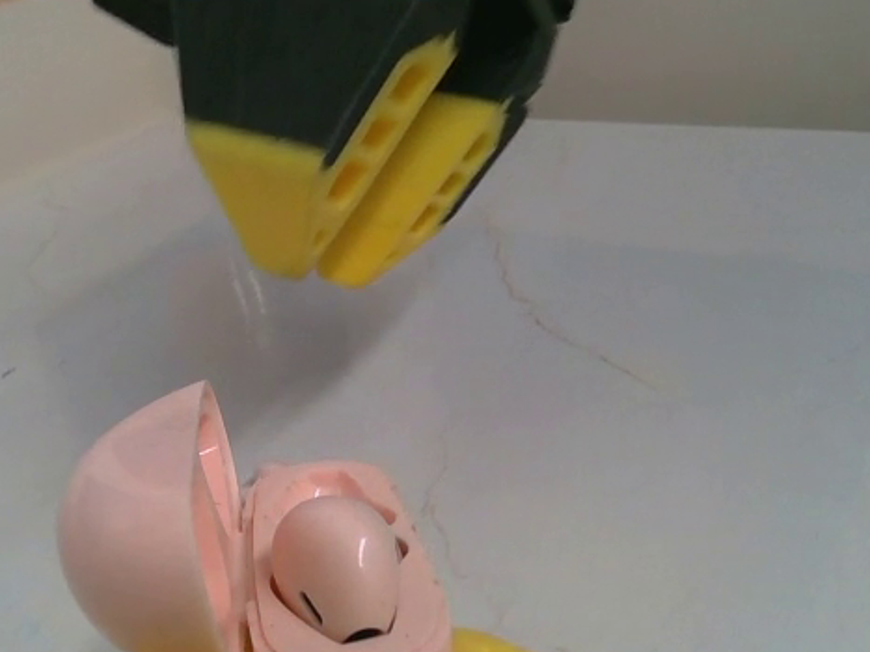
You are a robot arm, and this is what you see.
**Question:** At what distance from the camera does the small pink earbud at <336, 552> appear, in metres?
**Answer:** 0.070 m

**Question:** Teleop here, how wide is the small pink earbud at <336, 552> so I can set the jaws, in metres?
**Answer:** 0.013 m

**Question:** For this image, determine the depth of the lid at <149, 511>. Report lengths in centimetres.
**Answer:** 6.5 cm

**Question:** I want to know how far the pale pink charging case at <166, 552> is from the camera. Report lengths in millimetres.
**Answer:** 63 mm

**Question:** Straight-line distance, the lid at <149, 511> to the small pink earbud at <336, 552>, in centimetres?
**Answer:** 1.8 cm

